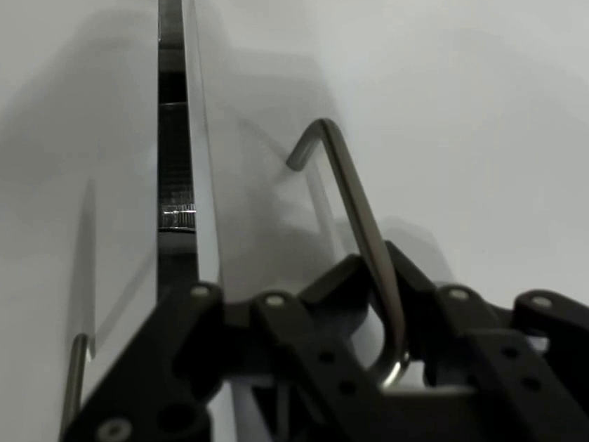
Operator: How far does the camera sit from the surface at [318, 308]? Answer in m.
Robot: Along the camera's viewing axis, the surface at [318, 308] is 0.125 m out.
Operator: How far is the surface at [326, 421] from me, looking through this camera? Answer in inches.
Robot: The surface at [326, 421] lies at roughly 3.3 in from the camera.
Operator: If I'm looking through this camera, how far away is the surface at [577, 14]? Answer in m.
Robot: From where the picture was taken, the surface at [577, 14] is about 0.745 m away.
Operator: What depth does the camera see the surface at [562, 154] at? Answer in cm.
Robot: The camera is separated from the surface at [562, 154] by 49.5 cm.
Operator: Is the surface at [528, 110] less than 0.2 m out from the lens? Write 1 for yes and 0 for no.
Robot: 0
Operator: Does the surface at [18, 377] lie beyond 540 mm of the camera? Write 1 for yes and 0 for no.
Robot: 0
